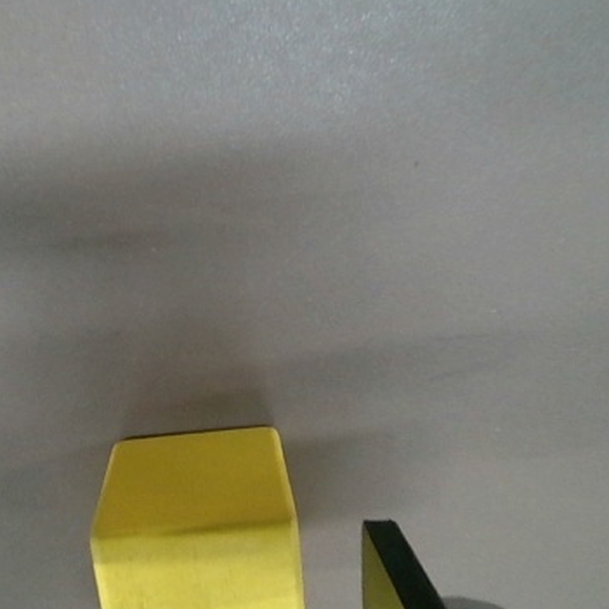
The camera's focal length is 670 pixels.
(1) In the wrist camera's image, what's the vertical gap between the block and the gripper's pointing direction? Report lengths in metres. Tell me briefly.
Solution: Roughly 0.011 m down.
